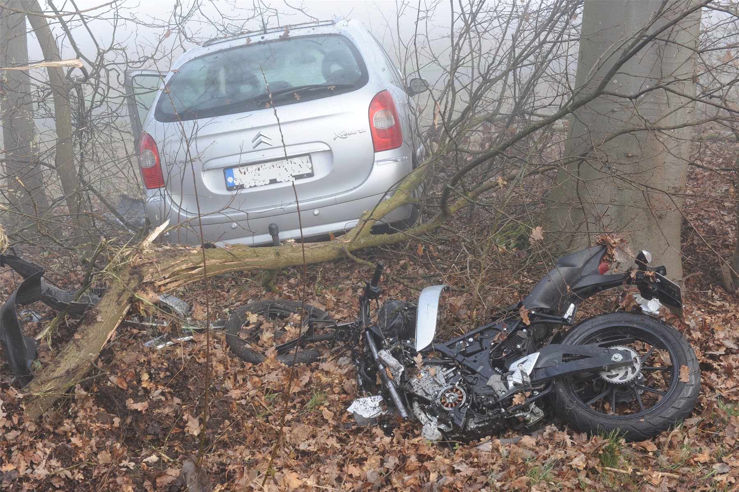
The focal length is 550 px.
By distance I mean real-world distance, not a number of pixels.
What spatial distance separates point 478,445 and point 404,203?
230 cm

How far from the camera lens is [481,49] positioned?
5.93m

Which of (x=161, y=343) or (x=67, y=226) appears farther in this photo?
(x=67, y=226)

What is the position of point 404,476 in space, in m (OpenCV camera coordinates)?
(0.18, 1.20, 2.87)

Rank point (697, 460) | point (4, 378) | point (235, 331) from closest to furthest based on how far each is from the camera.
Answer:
point (697, 460), point (4, 378), point (235, 331)

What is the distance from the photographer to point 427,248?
4.95 metres

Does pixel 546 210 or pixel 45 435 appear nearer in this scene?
pixel 45 435

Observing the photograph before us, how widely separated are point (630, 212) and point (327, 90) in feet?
8.31

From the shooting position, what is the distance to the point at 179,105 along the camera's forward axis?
469 centimetres

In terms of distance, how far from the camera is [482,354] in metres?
3.15

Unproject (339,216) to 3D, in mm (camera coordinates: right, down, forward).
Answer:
(-251, -245, 4582)

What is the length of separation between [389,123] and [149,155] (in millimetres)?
1988

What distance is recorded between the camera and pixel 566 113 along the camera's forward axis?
3.71m

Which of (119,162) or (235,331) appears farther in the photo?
(119,162)

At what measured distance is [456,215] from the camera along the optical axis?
5.37 meters

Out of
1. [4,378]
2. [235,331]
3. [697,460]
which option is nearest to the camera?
[697,460]

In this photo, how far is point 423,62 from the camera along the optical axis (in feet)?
25.3

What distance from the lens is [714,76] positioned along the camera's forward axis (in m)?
4.13

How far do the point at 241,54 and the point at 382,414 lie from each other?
3465mm

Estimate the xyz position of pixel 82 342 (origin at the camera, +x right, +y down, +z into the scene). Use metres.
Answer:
(-1.72, 0.58, 3.30)

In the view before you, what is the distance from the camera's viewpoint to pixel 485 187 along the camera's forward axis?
182 inches

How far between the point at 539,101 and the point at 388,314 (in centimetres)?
361

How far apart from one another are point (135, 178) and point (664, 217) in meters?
5.34
